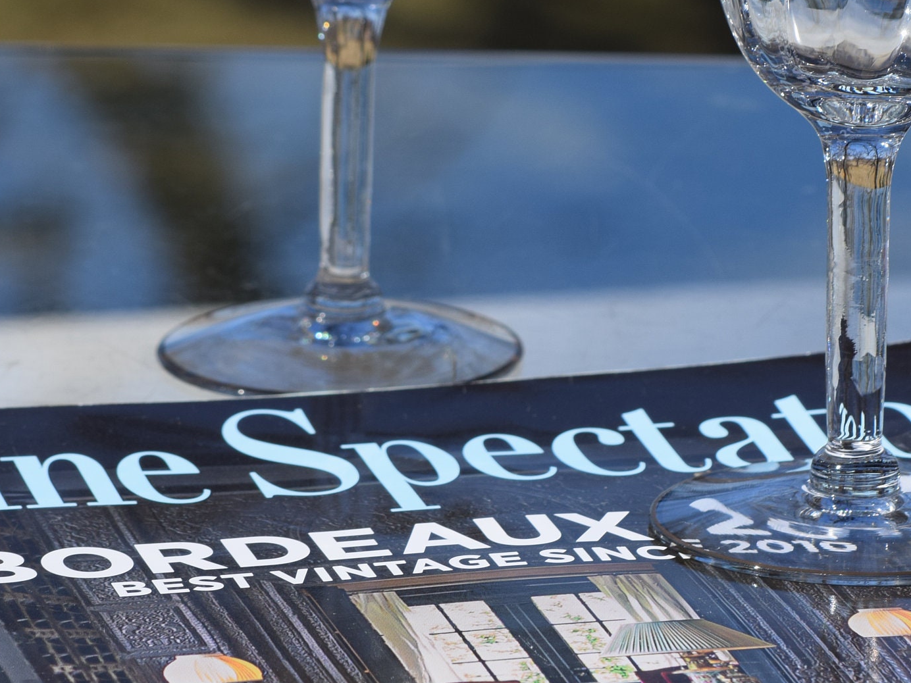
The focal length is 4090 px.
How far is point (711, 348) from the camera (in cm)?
74.3
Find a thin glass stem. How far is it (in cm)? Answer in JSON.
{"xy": [857, 324], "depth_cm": 67.1}
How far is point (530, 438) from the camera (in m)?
0.700
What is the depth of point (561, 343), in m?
0.750
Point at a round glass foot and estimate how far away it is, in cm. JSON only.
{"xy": [857, 539], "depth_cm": 66.1}
